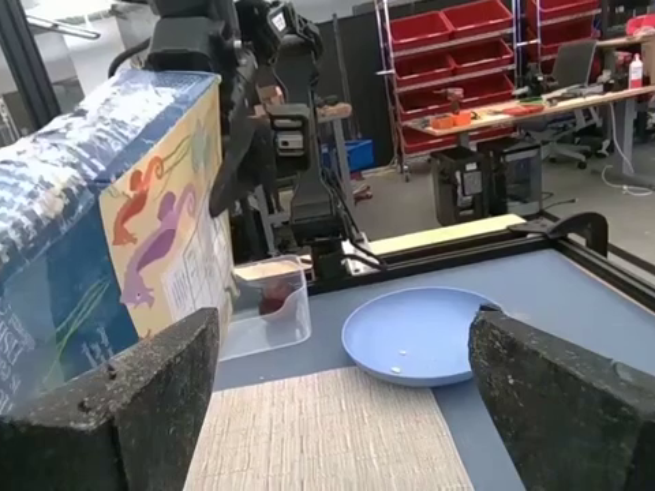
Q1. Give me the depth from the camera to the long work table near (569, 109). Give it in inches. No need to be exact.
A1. 112 inches

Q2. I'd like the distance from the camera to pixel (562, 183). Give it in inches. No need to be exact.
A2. 141 inches

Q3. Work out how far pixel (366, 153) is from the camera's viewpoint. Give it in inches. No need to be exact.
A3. 152 inches

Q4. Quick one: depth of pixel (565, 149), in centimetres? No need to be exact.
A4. 386 centimetres

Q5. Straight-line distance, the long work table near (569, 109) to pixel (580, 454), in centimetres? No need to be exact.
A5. 327 centimetres

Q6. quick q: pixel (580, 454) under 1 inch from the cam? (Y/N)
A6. N

